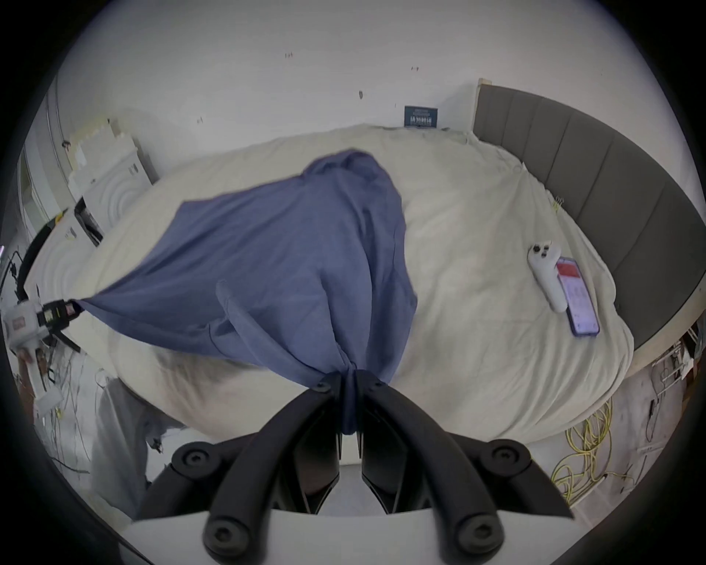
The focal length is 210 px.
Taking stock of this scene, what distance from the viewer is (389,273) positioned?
27.7 cm

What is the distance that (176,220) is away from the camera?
1.457ft

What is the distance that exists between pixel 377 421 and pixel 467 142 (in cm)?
92.6

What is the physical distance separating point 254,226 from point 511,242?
48.9cm

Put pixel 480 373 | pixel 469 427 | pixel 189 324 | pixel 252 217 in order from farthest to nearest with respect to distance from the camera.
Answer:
pixel 252 217
pixel 189 324
pixel 480 373
pixel 469 427

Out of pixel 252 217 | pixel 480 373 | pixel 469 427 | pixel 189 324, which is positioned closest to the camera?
pixel 469 427

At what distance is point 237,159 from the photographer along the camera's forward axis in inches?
28.38

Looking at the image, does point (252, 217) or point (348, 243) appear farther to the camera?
point (252, 217)

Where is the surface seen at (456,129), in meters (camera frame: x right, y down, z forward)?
(0.556, -0.828, 0.839)

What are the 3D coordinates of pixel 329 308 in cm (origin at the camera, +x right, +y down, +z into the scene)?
(-2.9, 3.1, 25.2)

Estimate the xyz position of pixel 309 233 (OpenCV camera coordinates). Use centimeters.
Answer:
(-7.4, -8.2, 33.8)

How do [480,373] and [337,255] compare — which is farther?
[337,255]

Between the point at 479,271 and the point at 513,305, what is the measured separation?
0.072 meters

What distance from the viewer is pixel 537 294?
24.5 cm

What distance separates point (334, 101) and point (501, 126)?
0.787m

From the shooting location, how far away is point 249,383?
21.6 cm

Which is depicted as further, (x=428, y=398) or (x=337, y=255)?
(x=337, y=255)

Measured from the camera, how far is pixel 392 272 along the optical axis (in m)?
0.278

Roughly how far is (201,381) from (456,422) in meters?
0.322

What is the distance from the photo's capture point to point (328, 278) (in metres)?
0.278

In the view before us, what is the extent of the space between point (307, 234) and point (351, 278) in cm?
12.6

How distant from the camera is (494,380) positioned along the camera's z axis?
19.2 centimetres

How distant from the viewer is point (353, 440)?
0.605 feet
